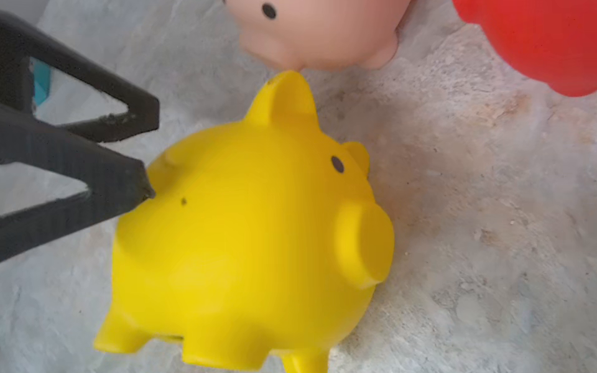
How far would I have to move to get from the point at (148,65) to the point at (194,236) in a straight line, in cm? Looks like 28.6 cm.
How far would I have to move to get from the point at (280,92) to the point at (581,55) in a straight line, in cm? Looks like 11.5 cm.
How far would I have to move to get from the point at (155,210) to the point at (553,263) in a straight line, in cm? Looks like 16.6 cm.
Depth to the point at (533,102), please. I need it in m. Estimated at 0.190 m.
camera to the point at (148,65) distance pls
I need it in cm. 40.1 cm.
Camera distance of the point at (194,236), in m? Maybe 0.158 m.
